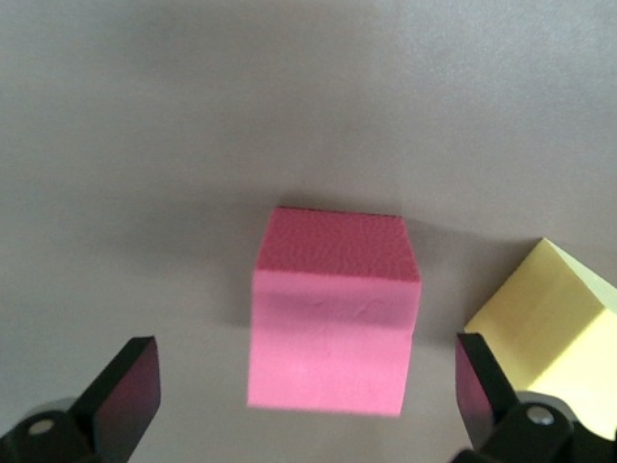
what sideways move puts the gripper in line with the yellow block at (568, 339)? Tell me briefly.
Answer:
Approximately 9.5cm to the right.
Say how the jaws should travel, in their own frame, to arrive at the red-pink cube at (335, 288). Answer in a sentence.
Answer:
It needs 0.9cm to the right, 1.1cm up and 1.9cm forward.
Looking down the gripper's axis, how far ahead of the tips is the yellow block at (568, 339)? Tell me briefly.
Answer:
Approximately 2.0cm.
